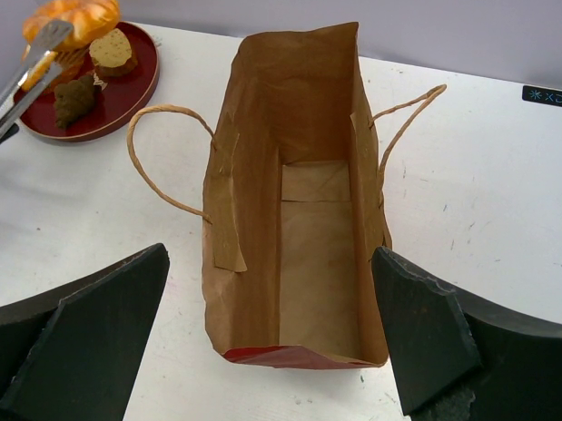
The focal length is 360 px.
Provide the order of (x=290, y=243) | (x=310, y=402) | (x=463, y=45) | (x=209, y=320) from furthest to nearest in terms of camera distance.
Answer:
(x=463, y=45)
(x=290, y=243)
(x=310, y=402)
(x=209, y=320)

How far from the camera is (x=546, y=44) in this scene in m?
0.55

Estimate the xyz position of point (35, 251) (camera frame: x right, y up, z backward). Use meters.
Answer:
(-0.413, -0.070, -0.594)

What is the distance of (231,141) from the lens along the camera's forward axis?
14.09 inches

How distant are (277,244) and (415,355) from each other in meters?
0.43

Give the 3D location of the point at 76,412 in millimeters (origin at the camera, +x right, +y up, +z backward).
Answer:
(-51, -50, -87)

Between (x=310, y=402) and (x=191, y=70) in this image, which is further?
(x=191, y=70)

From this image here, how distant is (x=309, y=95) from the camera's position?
443mm

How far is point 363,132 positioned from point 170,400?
0.43 meters

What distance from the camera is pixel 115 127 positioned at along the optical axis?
2.194 ft

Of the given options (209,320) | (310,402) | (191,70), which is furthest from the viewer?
(191,70)

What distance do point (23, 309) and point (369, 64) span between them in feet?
2.28

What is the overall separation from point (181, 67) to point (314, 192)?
1.292 ft

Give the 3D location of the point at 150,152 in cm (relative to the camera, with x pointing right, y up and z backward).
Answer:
(-23.7, 10.4, -64.6)

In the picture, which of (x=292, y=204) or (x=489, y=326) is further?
(x=292, y=204)

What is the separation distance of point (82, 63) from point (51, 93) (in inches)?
3.60

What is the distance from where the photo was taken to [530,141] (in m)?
0.57

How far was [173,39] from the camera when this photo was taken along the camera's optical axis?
0.76m

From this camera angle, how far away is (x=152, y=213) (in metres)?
0.60

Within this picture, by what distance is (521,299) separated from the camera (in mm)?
478

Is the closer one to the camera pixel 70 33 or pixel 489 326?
pixel 489 326

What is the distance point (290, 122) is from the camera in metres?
0.50

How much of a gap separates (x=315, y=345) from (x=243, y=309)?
0.673 feet
